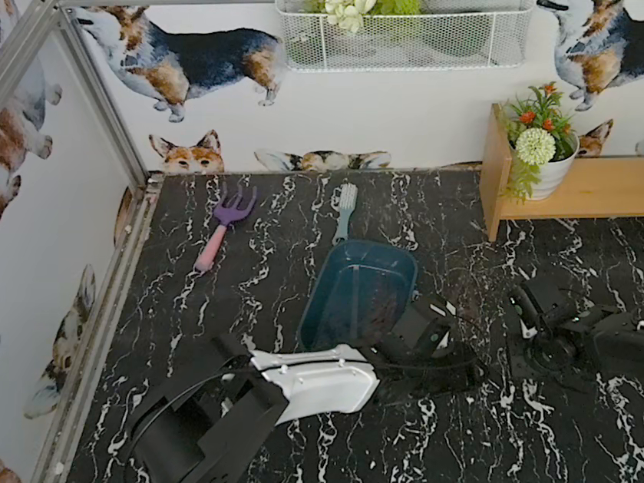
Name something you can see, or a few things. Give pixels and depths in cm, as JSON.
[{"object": "potted flower white pot", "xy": [543, 140], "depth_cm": 95.4}, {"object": "purple pink toy fork", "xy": [229, 211], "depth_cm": 117.7}]
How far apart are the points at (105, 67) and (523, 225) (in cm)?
85.2
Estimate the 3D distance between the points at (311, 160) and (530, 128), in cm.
50.1
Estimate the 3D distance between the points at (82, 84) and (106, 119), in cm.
8.6
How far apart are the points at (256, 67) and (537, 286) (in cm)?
66.2
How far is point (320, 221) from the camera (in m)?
1.156
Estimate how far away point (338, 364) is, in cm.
61.6
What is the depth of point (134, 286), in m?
1.064
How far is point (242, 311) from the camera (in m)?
1.027
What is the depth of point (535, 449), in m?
0.865
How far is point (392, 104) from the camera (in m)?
1.139
